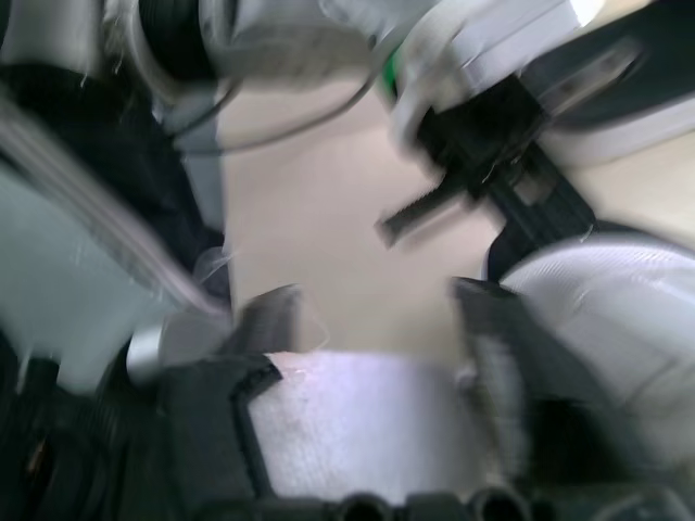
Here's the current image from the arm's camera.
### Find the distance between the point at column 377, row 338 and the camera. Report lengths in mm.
205 millimeters

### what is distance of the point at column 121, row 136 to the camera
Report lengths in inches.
9.6 inches

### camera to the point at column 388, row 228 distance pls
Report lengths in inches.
7.2 inches

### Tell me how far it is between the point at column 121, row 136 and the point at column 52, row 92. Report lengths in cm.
3.7 centimeters

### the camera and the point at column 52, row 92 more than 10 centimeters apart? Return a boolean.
true

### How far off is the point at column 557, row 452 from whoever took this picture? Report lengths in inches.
2.6 inches

